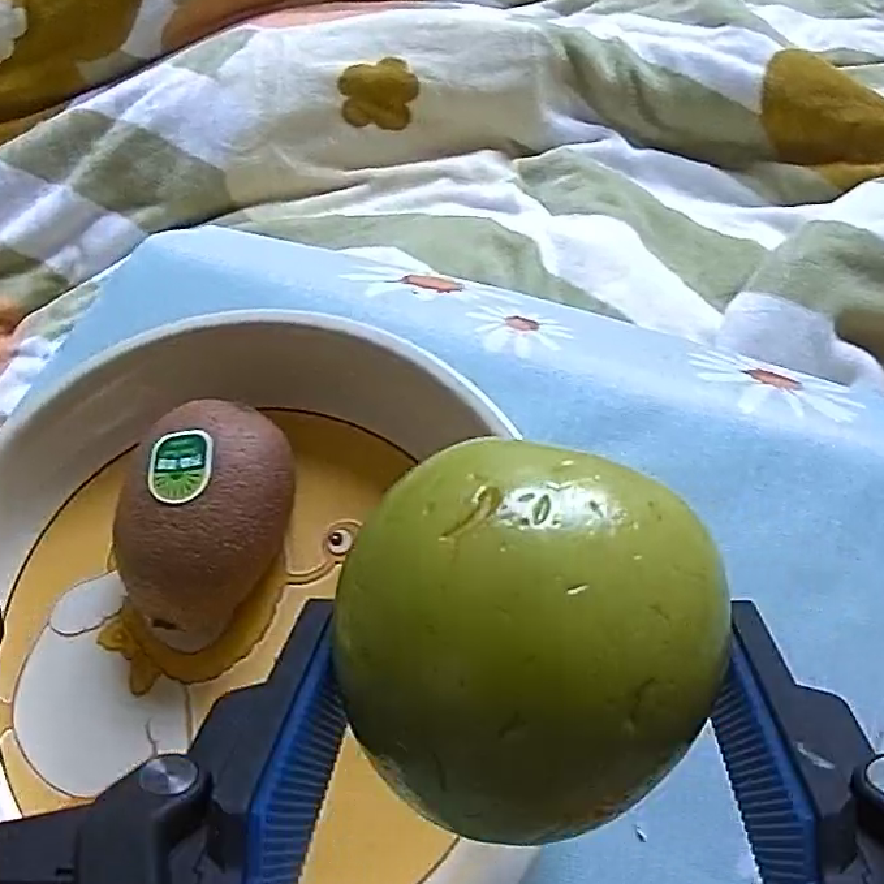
Ignore everything else; how wide is the green apple @ <533, 613>? -> Maybe 5.0 cm.
In this picture, how far from the camera is the green apple @ <533, 613>? -> Somewhere near 8.9 cm.
